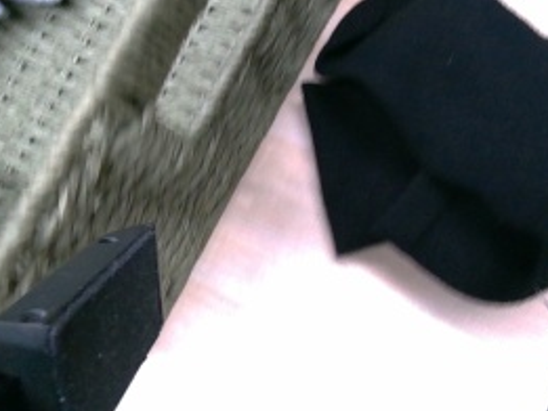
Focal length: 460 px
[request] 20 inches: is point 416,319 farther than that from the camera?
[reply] no
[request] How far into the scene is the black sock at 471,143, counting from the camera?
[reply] 7.5 inches
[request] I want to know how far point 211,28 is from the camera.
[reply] 9.4 inches
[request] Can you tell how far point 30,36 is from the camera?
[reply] 10.1 inches
